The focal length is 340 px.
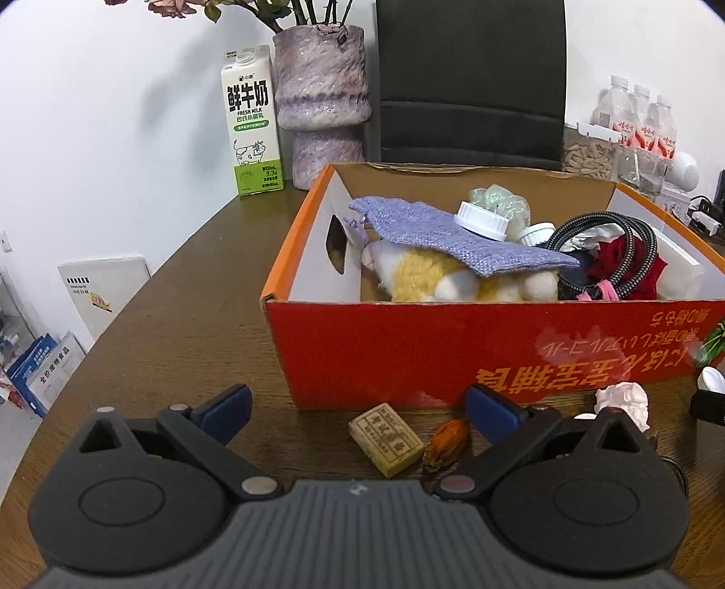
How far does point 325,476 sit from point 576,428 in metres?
0.109

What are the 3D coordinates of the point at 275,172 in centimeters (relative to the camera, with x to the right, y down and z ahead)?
(-12.8, -19.9, 47.7)

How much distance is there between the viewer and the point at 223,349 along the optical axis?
8.43 inches

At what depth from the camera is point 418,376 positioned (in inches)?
5.81

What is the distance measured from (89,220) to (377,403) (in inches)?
35.80

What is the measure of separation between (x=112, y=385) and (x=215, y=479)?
19.1cm

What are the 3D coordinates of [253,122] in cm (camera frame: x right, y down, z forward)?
(-15.5, -26.4, 42.6)

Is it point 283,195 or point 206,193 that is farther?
point 206,193

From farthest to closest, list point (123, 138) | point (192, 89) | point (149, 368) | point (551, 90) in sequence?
1. point (123, 138)
2. point (192, 89)
3. point (551, 90)
4. point (149, 368)

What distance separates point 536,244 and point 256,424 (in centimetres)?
25.1

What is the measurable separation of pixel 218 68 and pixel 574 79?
0.623 meters

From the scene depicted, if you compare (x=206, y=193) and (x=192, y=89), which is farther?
(x=206, y=193)

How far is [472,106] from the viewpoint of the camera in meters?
0.374

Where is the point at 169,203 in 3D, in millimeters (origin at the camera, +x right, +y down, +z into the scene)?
(-408, -215, 620)

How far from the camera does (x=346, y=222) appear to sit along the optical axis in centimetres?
27.9

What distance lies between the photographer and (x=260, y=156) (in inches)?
18.03

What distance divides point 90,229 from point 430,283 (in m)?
0.924

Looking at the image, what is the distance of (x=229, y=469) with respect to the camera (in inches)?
2.49

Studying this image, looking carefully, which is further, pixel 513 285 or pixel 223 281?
pixel 223 281

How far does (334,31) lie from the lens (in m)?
0.319

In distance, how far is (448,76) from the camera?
0.356 m

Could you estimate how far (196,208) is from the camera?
2.052 feet

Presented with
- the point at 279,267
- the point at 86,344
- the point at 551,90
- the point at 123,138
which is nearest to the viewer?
the point at 279,267
